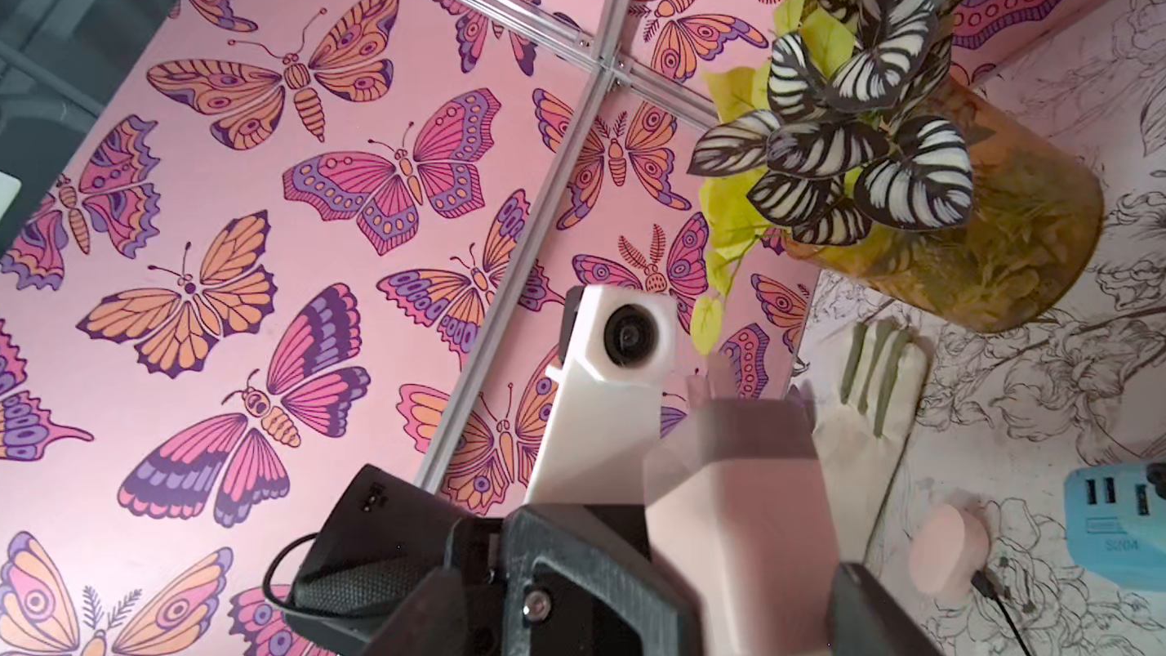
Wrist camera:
<question>I'm curious how long the round pink pod is. Report lengths in centimeters.</question>
<answer>6.0 cm.</answer>
